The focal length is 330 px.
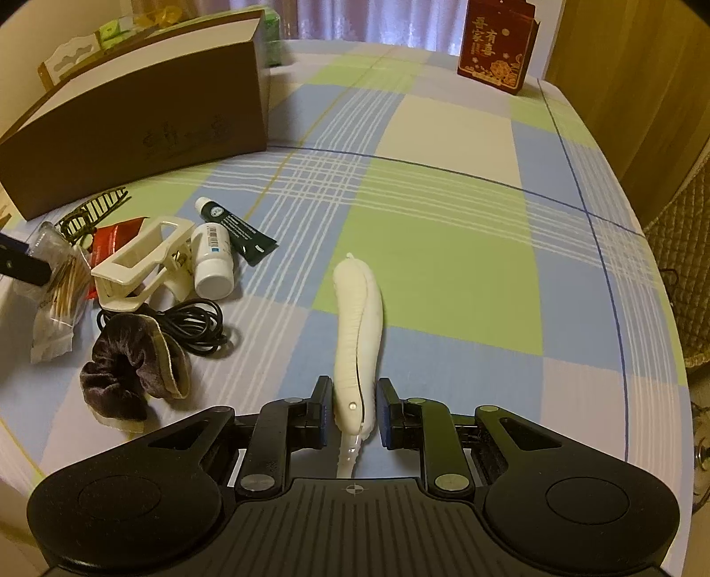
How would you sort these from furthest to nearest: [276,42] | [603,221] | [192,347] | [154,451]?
1. [276,42]
2. [603,221]
3. [192,347]
4. [154,451]

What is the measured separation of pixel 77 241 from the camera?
0.778 feet

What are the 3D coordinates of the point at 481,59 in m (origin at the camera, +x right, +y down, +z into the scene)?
(0.207, -0.403, 0.396)

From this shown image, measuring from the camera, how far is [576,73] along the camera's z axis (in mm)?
450

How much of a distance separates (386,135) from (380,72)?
8.61 inches

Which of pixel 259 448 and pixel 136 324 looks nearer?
pixel 259 448

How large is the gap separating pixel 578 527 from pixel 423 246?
0.213 m

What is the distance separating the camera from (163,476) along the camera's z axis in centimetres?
5.3

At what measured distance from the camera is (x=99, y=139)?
0.733ft

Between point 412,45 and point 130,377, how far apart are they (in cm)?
161.2

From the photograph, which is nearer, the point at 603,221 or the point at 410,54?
the point at 603,221

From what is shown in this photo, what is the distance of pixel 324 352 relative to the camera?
188mm

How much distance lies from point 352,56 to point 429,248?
48.2 cm

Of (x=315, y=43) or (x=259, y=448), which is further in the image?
(x=315, y=43)

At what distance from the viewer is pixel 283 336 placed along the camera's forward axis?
0.192m

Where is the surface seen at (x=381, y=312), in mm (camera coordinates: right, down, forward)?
(16, 2, 185)

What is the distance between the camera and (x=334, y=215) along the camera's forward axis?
24.8cm

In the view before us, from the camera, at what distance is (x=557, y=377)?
180 mm

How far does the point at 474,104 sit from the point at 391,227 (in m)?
0.297

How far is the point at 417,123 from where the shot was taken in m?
0.334

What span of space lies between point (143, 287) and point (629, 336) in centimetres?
34.8

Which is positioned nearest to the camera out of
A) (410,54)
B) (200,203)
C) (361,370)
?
(361,370)

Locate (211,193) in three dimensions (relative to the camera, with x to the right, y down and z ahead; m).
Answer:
(-0.127, -0.102, 0.264)
